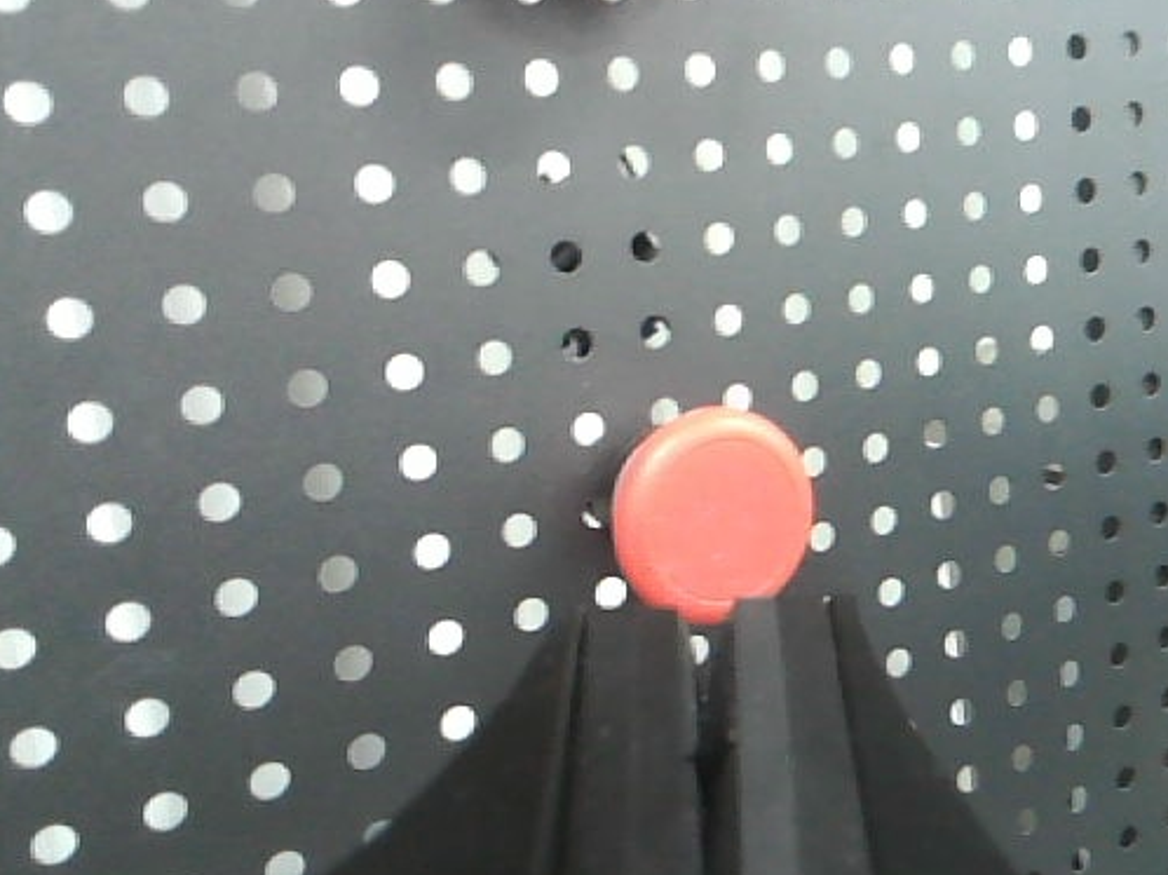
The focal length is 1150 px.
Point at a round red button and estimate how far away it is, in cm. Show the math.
Location: (716, 489)
Edges: (619, 559), (804, 467)
Size in pixels = √((804 - 619)² + (559 - 467)²) = 207 px
True size ≈ 3.9 cm
Distance = focal length × true size / size in pixels = 1150 × 3.9 / 207 = 21.7 cm
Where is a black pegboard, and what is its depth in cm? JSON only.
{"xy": [955, 184], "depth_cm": 24.8}
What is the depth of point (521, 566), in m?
0.214
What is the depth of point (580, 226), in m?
0.210
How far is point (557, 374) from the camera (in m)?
0.212
